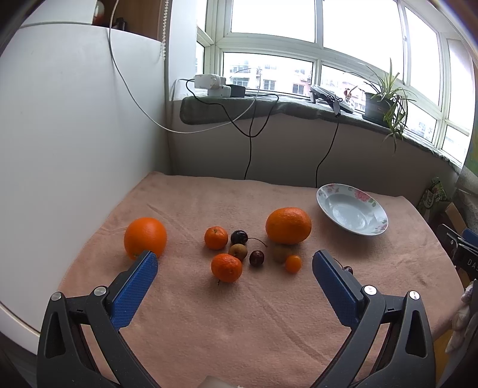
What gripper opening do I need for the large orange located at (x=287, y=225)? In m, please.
0.072 m

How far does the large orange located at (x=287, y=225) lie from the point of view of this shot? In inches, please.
10.1 in

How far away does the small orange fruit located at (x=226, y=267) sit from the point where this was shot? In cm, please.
21.2 cm

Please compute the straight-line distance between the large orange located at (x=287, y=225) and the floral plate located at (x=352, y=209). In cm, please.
22.9 cm

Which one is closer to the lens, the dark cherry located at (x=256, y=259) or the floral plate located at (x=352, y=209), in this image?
the dark cherry

